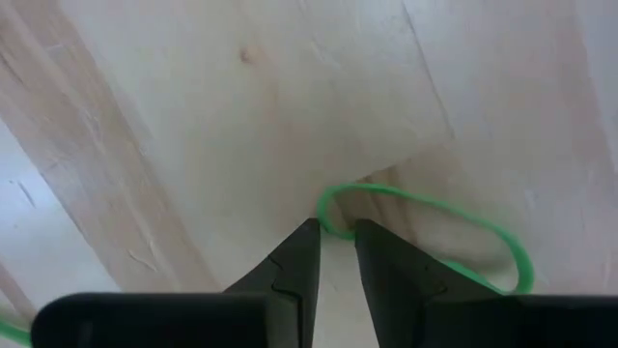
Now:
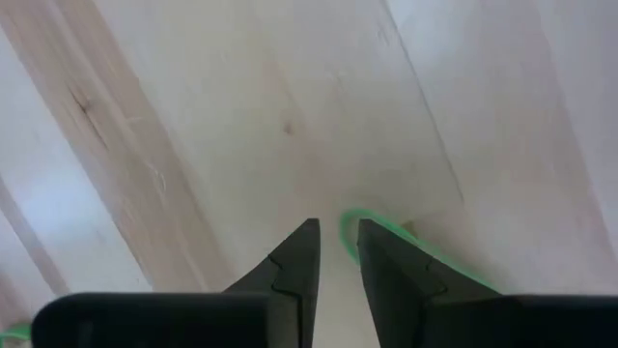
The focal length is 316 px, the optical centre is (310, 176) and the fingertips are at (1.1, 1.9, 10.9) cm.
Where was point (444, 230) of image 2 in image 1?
[430, 176]
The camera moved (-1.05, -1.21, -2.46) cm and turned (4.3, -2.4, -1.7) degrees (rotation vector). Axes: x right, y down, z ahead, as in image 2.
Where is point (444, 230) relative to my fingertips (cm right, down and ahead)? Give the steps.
Match in image 1: (430, 176)
Lens distortion: small
With the camera's turn undone = (430, 176) rotated by (-4.3, 2.4, 1.7) degrees = (445, 204)
Shift in y = 204 - 230 = -26 px
Pixels from centre = 204 - 176 = 28 px
Depth = (focal length · move down - pixels from centre · move ahead) / shift = (316 · (-1.21) - 28 · (-2.46)) / (-26) = (-382.36 - (-68.88)) / (-26) = -313.48 / (-26) = 12.1 cm
Right of the camera = (x - centre x) · depth / focal length = (444 - 310) · 12.1 / 316 = 5.1 cm
Down from the camera = (y - centre y) · depth / focal length = (230 - 176) · 12.1 / 316 = 2.1 cm
Offset = (right, down, depth) - fingertips = (5.1, 2.1, 12.1) - (1.1, 1.9, 10.9) = (4.0, 0.2, 1.2) cm
Would the fingertips close on that exact spot? maybe
